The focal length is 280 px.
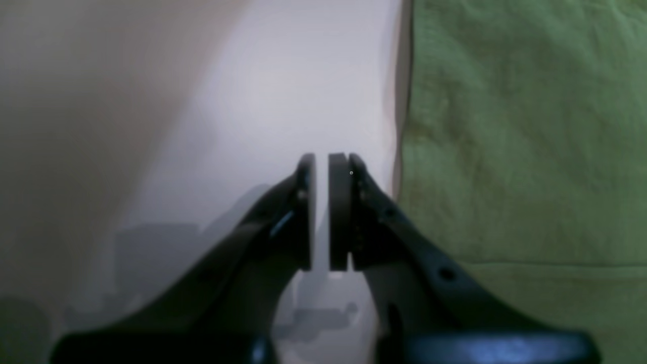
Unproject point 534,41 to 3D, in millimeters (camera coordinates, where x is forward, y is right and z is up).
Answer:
(179, 135, 95)

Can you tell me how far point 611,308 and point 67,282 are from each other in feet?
1.16

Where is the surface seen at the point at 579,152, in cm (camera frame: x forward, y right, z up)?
(17.6, 16.2, 2.1)

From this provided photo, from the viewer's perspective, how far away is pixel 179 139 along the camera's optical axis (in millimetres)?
176

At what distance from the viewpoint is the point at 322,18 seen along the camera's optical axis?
0.17 m

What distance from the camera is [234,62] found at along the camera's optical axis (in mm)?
174

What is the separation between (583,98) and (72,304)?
0.36 m

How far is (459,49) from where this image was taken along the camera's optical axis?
6.89 inches

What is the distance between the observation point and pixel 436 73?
0.17m

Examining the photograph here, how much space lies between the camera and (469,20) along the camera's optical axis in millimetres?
175

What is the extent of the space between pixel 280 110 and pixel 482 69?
0.440 ft

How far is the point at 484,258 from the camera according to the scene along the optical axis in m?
0.17

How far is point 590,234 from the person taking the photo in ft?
0.58

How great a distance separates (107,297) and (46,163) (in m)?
0.10

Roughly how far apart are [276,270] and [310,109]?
118 mm

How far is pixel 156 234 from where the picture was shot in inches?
7.02

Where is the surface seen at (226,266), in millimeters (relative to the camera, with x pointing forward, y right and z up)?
(64, -24, -19)

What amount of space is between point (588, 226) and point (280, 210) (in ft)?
0.68
